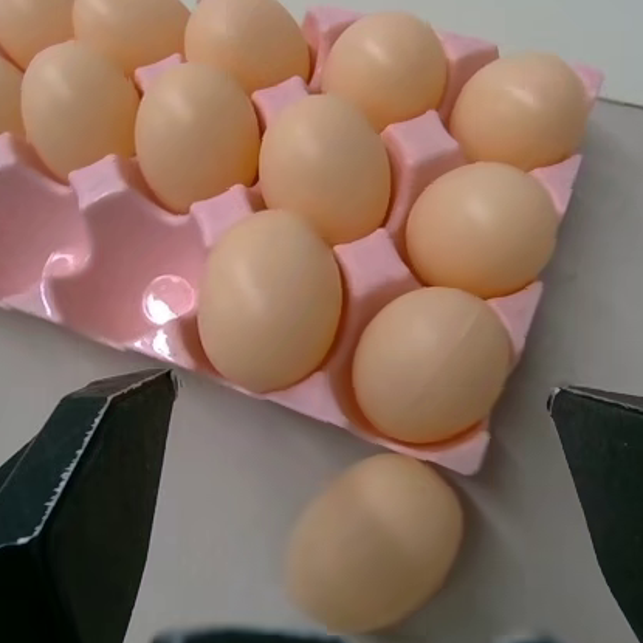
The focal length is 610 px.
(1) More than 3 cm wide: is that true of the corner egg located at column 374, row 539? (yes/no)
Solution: yes
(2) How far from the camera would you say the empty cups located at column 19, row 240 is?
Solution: approx. 22 cm
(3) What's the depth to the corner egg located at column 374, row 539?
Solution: approx. 15 cm
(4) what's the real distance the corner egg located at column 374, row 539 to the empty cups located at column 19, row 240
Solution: approx. 16 cm
